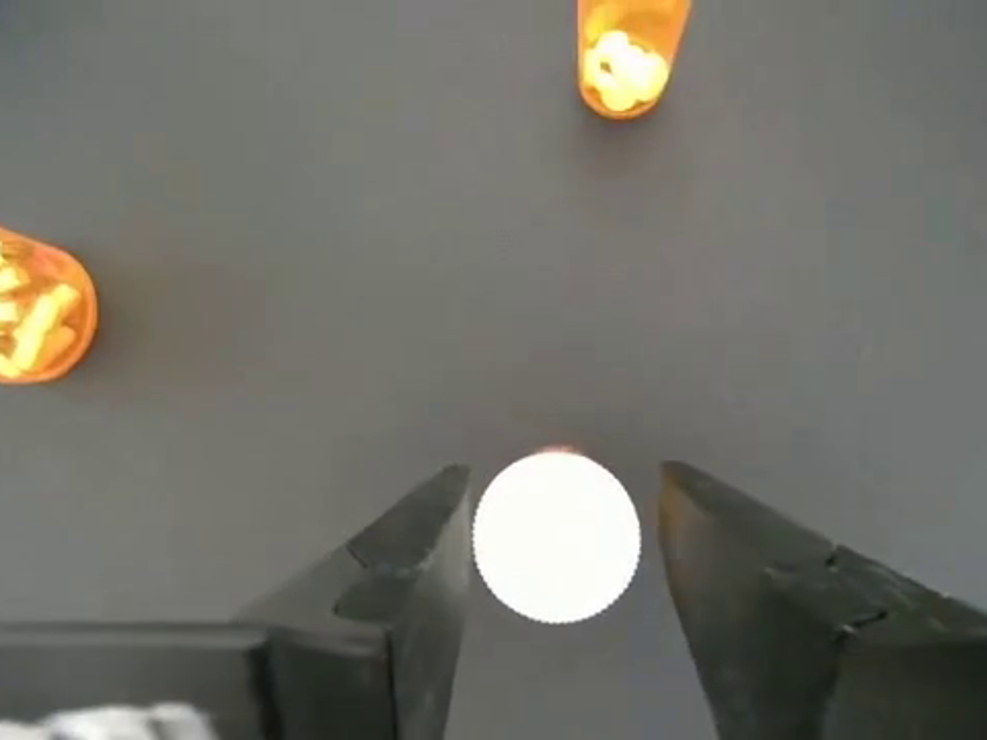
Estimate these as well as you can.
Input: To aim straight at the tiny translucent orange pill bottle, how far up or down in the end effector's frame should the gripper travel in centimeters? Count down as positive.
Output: +0.9
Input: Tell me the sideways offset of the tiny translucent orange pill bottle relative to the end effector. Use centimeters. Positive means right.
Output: -0.1
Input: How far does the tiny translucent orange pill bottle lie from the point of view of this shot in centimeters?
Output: 11.1
